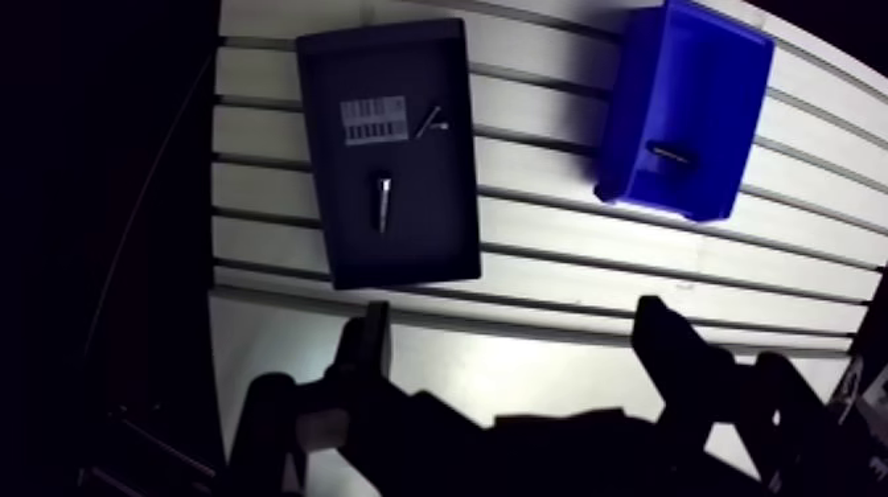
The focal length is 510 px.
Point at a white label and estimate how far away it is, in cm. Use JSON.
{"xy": [374, 123], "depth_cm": 39.3}
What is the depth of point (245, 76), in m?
0.38
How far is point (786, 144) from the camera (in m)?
0.40
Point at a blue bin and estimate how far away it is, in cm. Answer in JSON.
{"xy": [714, 81], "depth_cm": 36.9}
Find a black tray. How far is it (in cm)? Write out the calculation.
Location: (408, 251)
Opposite edges: (311, 163), (473, 147)
Apparent size = sqrt((473 - 311)^2 + (163 - 147)^2) = 163 px
Real size ≈ 12.8 cm
Depth = focal length * real size / apparent size = 510 * 12.8 / 163 = 40.0 cm
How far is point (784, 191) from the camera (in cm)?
42.1
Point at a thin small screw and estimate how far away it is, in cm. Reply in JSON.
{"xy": [427, 123], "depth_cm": 38.9}
